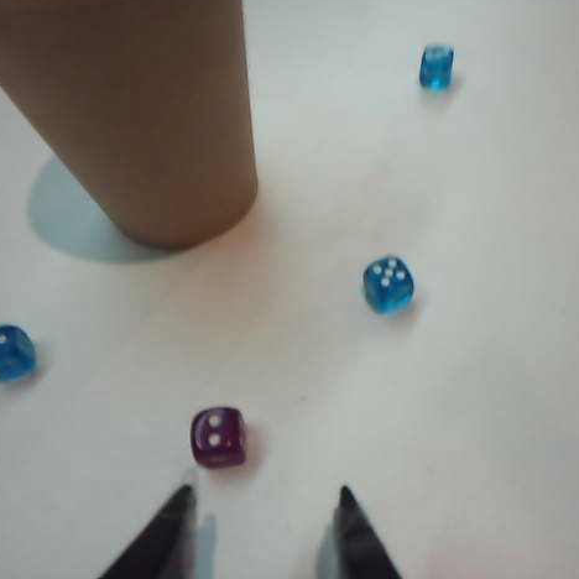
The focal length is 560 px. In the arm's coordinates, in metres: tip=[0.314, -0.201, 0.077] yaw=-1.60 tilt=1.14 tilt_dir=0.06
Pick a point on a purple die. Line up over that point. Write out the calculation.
Purple die: at (218, 427)
Spot straight below the gripper: (310, 560)
Gap right in the image ≈ -0.021 m
Gap up in the image ≈ 0.026 m
Image right, in the arm's axes = (cos(yaw), sin(yaw)) = (cos(-1.60), sin(-1.60)) = (-0.029, -1.000)
Image up, in the arm's axes = (-sin(yaw), cos(yaw)) = (1.000, -0.029)
Move = gap right × image right + gap up × image up = -0.021 × (-0.029, -1.000) + 0.026 × (1.000, -0.029) = (0.027, 0.020) m
New position = tip + move = (0.314, -0.201) + (0.027, 0.020) = (0.341, -0.181) m
Distance to move = √(0.027² + 0.020²) = 0.034 m
Lined up already (within 0.02 m)? 0.034 ≥ 0.02, so no
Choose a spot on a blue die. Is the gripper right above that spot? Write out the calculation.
Blue die: at (4, 350)
Spot straight below the gripper: (310, 560)
Gap right in the image ≈ -0.083 m
Gap up in the image ≈ 0.050 m
Image right, in the arm's axes = (cos(yaw), sin(yaw)) = (cos(-1.60), sin(-1.60)) = (-0.029, -1.000)
Image up, in the arm's axes = (-sin(yaw), cos(yaw)) = (1.000, -0.029)
Move = gap right × image right + gap up × image up = -0.083 × (-0.029, -1.000) + 0.050 × (1.000, -0.029) = (0.052, 0.082) m
New position = tip + move = (0.314, -0.201) + (0.052, 0.082) = (0.366, -0.119) m
Distance to move = √(0.052² + 0.082²) = 0.097 m
Lined up (within 0.02 m)? 0.097 ≥ 0.02, so no
